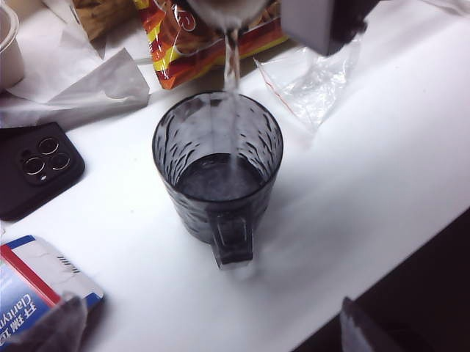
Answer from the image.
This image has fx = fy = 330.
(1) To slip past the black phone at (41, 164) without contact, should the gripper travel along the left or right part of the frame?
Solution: right
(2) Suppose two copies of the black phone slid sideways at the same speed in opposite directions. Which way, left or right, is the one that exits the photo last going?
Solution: right
